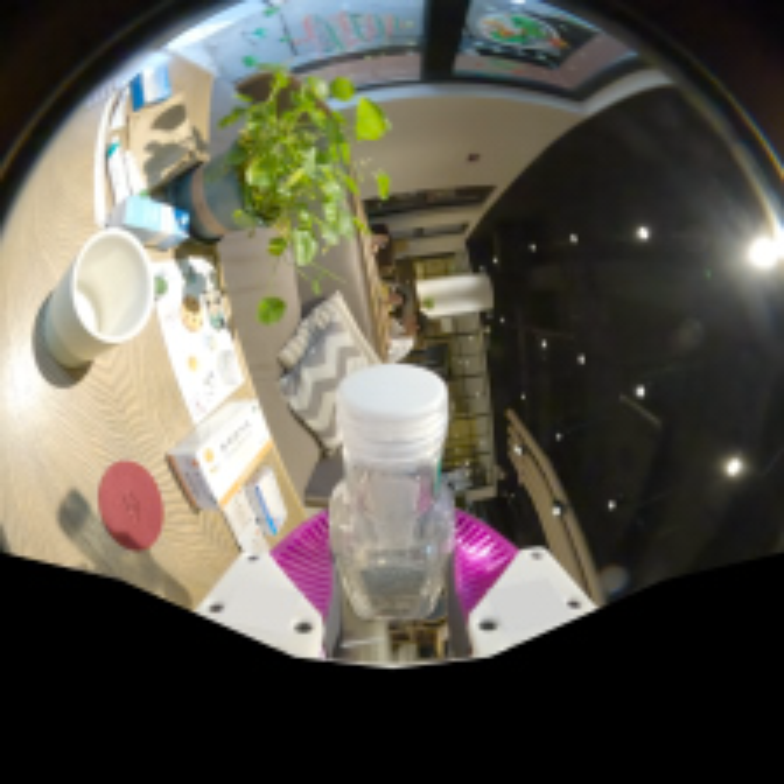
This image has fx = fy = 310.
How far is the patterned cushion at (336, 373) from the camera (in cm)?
123.7
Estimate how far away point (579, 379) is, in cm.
324.8
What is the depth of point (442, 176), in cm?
246.2
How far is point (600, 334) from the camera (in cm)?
264.9
